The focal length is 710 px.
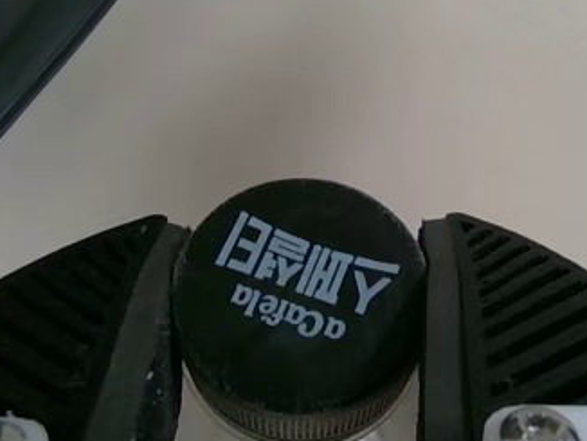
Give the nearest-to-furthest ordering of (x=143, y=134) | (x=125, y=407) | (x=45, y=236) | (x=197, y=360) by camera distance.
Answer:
1. (x=125, y=407)
2. (x=197, y=360)
3. (x=45, y=236)
4. (x=143, y=134)

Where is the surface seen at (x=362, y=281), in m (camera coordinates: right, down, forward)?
(0.011, 0.009, 0.108)

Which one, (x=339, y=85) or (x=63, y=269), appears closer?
(x=63, y=269)

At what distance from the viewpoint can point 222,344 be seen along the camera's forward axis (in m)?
0.105

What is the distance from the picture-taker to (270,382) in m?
0.103

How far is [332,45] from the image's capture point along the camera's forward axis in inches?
14.97

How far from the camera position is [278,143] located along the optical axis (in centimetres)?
35.0

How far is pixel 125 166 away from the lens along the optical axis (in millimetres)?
346

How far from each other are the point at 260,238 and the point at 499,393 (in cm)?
4.5

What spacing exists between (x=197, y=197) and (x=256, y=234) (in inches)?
8.98

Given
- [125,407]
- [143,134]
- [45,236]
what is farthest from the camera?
[143,134]

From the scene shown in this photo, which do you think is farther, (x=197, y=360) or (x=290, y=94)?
(x=290, y=94)

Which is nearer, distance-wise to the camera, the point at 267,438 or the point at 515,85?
the point at 267,438

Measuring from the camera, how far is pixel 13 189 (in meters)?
0.341

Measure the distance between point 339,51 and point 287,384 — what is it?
30.0 centimetres

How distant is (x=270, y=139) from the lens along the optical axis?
0.351 meters

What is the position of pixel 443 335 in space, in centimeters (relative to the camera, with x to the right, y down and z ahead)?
(2.0, 1.5, 9.4)

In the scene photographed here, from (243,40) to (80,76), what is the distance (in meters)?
0.088

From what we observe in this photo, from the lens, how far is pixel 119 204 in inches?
13.23

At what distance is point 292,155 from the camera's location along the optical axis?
34.6 cm

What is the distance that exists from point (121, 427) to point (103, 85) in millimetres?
313

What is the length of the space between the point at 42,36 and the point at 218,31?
0.090 metres

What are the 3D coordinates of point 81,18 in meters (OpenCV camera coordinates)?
(-0.114, -0.110, 0.385)
